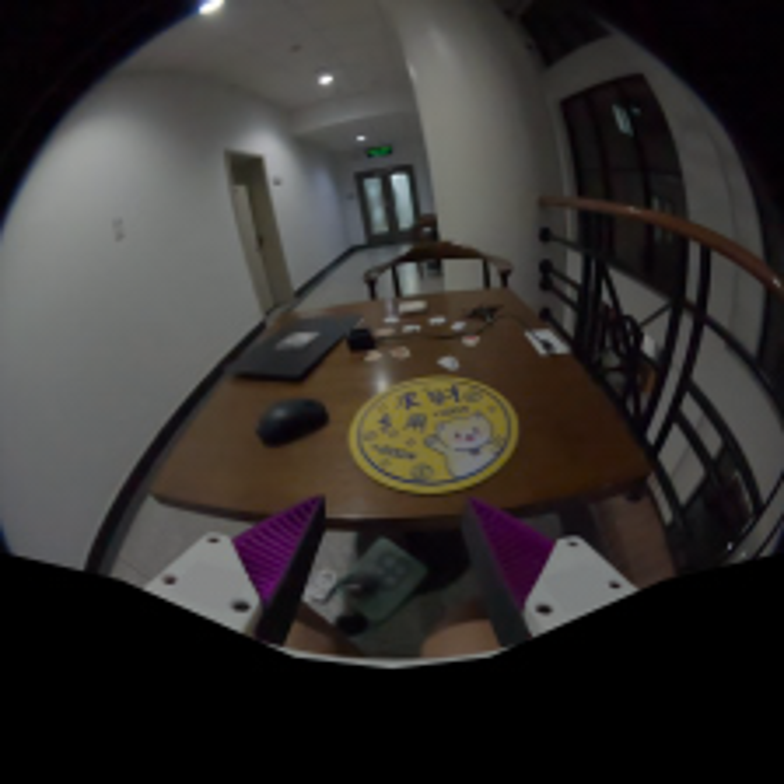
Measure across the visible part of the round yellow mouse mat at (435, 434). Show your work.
Actual size ≈ 21.3 cm
Edge pixels: (351, 434), (516, 434)
Size in the image = 516 - 351 = 165 px
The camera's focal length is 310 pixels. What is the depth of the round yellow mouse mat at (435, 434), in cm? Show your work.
Distance from the camera = focal length * actual size / size in the image = 310 * 21.3 / 165 = 40.0 cm
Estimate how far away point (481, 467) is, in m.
0.32
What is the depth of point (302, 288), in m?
4.25
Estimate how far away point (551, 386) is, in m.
0.42
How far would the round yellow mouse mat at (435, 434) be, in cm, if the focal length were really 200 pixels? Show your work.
Distance from the camera = focal length * actual size / size in the image = 200 * 21.3 / 165 = 25.8 cm
